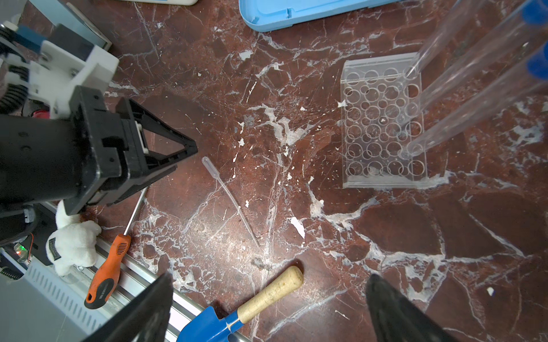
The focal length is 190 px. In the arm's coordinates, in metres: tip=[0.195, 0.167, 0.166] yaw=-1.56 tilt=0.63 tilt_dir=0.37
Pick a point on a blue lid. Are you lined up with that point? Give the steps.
Blue lid: at (267, 16)
Spot straight below the gripper: (296, 229)
Error right in the picture ≈ -0.033 m
Error up in the picture ≈ 0.283 m
Picture right, in the arm's axes = (cos(yaw), sin(yaw)) = (cos(-1.56), sin(-1.56)) = (0.011, -1.000)
Picture up, in the arm's axes = (-sin(yaw), cos(yaw)) = (1.000, 0.011)
Move = error right × picture right + error up × picture up = -0.033 × (0.011, -1.000) + 0.283 × (1.000, 0.011) = (0.283, 0.036) m
Goal = tip + move = (0.195, 0.167) + (0.283, 0.036) = (0.478, 0.203) m
Length of the move = √(0.283² + 0.036²) = 0.285 m
Lined up (within 0.02 m)? 0.285 ≥ 0.02, so no
